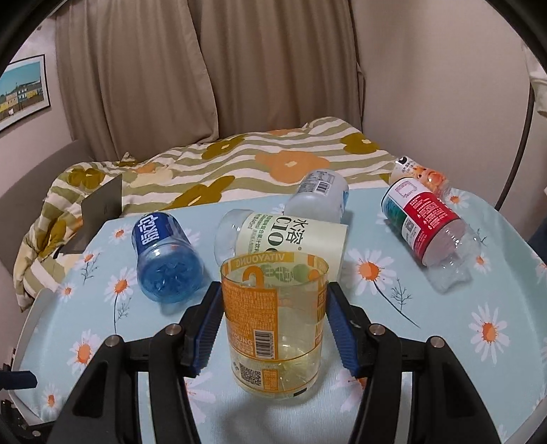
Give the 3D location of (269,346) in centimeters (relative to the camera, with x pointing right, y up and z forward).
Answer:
(-0.2, -5.8, 8.9)

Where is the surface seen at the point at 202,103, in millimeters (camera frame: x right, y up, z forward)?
(-430, 734, 1140)

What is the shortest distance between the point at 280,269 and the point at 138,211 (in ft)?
2.750

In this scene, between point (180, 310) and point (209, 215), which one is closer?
point (180, 310)

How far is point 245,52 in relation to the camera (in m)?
1.061

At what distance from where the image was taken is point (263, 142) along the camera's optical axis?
1.037 metres

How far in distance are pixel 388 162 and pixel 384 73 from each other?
0.658 metres

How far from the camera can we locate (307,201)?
0.207m

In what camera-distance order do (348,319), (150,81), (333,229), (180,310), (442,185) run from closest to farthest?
1. (348,319)
2. (333,229)
3. (180,310)
4. (442,185)
5. (150,81)

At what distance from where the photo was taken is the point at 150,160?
3.988 ft

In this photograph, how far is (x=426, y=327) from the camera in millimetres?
137

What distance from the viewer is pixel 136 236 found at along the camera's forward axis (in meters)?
0.192

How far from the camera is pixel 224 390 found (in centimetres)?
12.3

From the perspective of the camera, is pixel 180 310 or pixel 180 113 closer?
pixel 180 310

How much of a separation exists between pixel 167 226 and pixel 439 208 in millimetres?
277

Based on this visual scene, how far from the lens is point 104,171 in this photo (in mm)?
1058

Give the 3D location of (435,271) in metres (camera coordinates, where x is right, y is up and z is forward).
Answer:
(0.167, -0.048, 0.173)

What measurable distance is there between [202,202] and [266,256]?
60.7 centimetres

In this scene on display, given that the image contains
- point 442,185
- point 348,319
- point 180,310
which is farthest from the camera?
point 442,185

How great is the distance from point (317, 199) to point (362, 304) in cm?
10.7

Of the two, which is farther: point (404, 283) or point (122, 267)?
point (122, 267)

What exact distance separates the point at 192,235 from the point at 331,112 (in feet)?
4.854

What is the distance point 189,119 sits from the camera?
1245 mm
